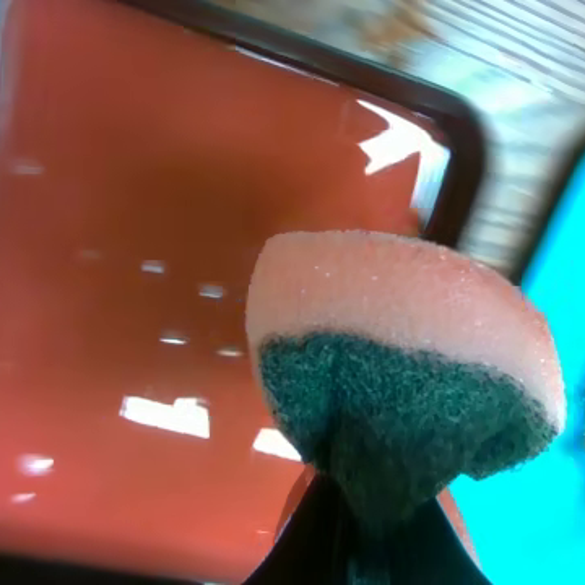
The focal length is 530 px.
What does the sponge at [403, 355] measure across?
I'd put it at 4.2 cm.
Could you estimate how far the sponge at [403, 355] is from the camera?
The sponge at [403, 355] sits about 7.0 cm away.
